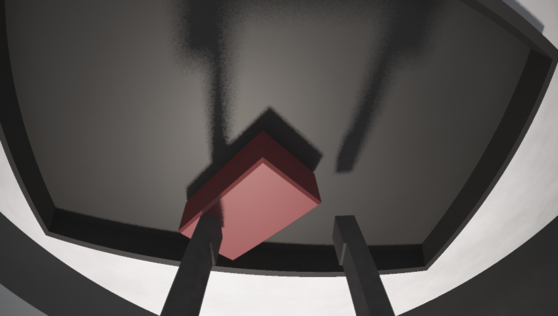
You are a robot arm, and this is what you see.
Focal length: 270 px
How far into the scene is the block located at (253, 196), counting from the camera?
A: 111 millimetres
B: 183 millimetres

A: 111 millimetres

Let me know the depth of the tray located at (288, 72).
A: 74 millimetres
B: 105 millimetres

B: 105 millimetres

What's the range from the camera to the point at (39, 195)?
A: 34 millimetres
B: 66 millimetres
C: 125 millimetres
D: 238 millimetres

C: 125 millimetres

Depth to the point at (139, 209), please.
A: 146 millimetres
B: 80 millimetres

A: 146 millimetres

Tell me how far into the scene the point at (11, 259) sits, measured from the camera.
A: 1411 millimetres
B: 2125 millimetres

A: 1411 millimetres

